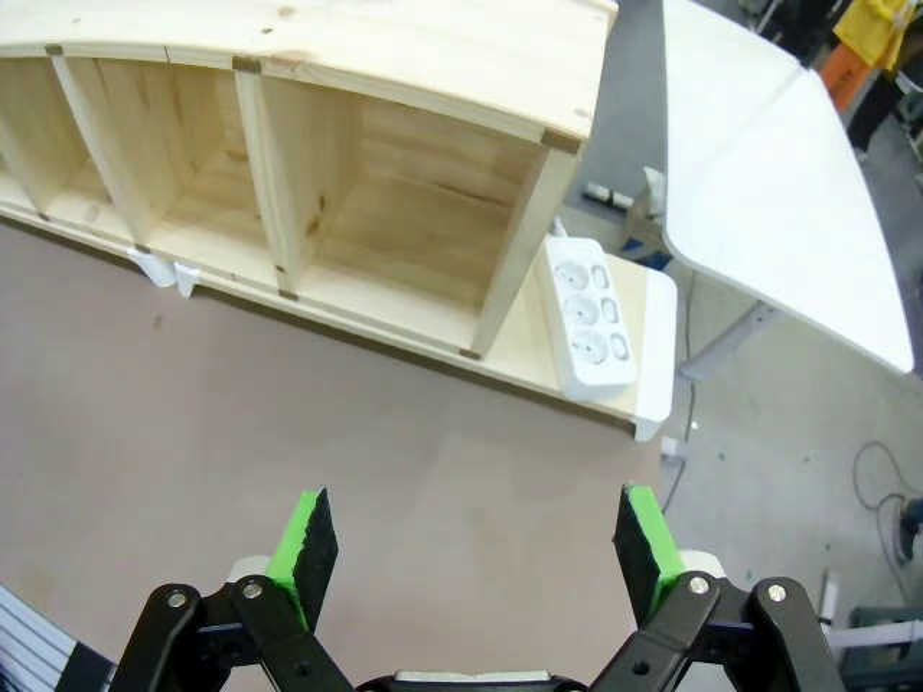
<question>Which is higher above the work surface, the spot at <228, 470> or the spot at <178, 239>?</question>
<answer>the spot at <178, 239></answer>
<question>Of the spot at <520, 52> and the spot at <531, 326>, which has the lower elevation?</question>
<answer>the spot at <531, 326></answer>
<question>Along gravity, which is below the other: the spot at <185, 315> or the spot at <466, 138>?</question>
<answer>the spot at <185, 315></answer>
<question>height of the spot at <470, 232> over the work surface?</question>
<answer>71 millimetres</answer>
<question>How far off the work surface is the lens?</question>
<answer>506 millimetres</answer>
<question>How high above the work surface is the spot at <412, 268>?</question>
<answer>70 millimetres</answer>
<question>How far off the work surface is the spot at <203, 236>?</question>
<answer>66 millimetres</answer>
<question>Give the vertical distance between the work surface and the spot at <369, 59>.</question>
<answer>337 millimetres</answer>
